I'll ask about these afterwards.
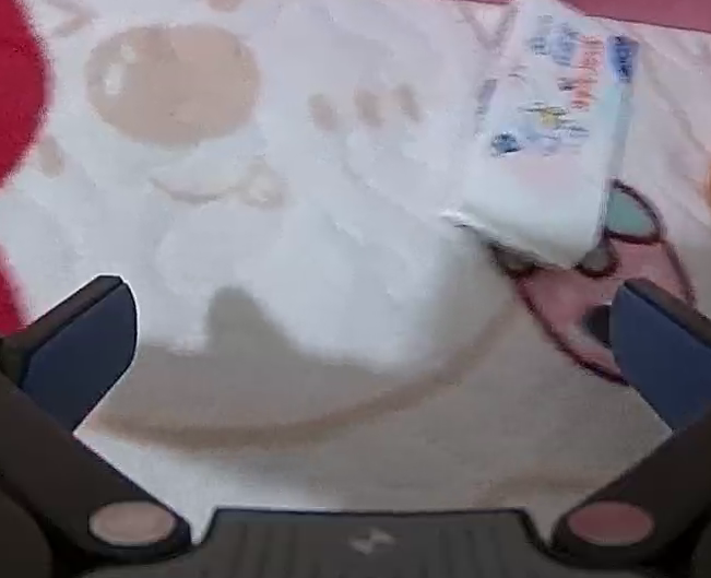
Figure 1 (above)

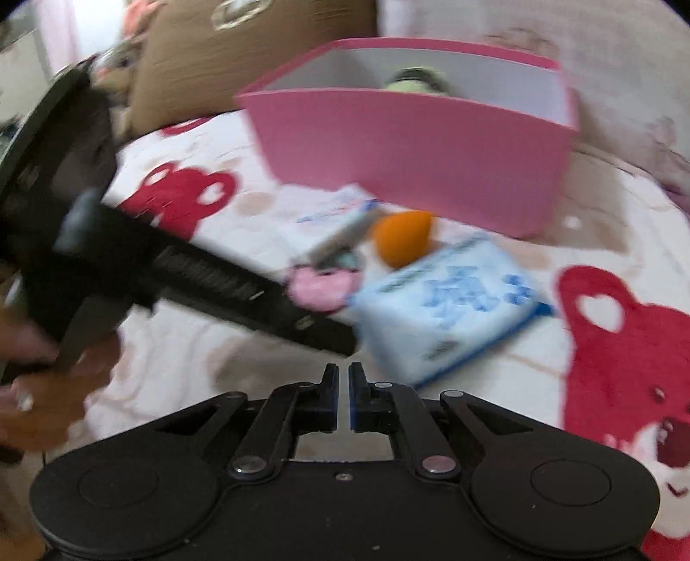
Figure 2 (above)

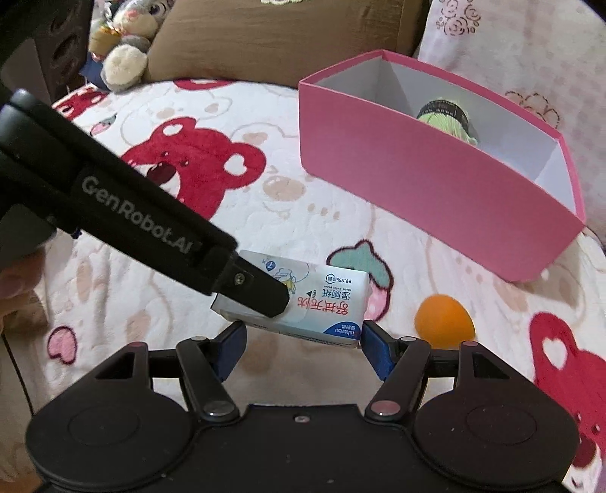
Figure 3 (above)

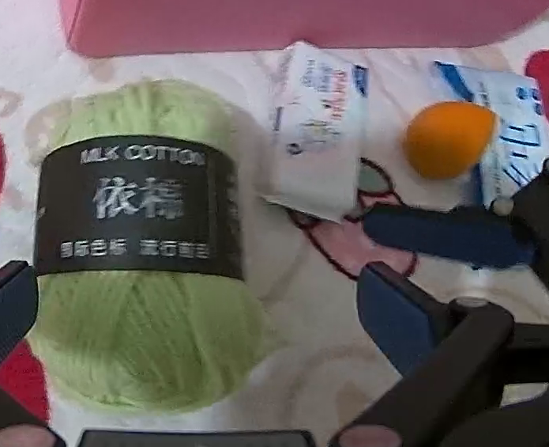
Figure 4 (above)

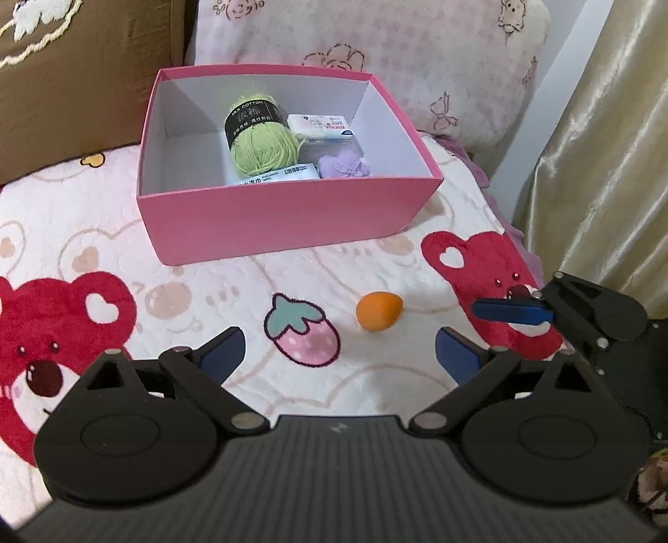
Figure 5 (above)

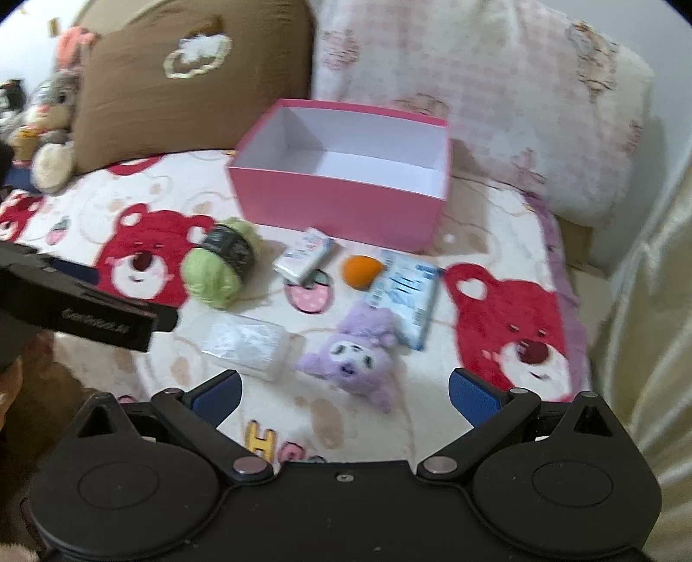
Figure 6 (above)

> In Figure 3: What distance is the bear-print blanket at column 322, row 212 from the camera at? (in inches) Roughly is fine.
11 inches.
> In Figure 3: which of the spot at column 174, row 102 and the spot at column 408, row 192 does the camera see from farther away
The spot at column 174, row 102.
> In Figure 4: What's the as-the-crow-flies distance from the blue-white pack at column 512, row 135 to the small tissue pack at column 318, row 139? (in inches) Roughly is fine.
5 inches.
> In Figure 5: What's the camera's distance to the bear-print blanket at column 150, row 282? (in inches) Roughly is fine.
11 inches.
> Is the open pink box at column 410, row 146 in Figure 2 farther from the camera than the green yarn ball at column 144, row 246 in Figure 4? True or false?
True.
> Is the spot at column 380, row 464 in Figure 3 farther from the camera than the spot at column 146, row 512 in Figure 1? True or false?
False.
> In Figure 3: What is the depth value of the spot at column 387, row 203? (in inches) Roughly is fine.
11 inches.
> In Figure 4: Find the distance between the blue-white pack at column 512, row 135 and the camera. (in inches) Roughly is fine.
13 inches.
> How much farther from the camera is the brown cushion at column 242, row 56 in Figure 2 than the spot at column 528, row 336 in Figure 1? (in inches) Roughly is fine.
7 inches.
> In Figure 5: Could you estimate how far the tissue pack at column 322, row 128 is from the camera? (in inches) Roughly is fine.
15 inches.
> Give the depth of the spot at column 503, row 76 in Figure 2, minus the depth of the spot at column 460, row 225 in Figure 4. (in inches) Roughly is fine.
3 inches.
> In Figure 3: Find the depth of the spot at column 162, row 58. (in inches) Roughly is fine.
18 inches.
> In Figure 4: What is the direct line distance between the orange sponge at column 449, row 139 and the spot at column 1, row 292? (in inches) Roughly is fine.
10 inches.
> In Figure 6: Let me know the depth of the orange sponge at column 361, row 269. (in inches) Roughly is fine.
16 inches.
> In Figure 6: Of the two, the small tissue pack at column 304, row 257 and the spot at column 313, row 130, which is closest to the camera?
The small tissue pack at column 304, row 257.
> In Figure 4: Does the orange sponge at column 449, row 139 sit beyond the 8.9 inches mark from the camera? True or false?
True.
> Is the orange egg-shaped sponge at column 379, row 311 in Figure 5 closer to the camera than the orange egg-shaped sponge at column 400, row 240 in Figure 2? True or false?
False.
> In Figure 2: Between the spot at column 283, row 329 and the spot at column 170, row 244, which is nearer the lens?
The spot at column 170, row 244.
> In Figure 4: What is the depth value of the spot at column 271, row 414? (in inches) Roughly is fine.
10 inches.
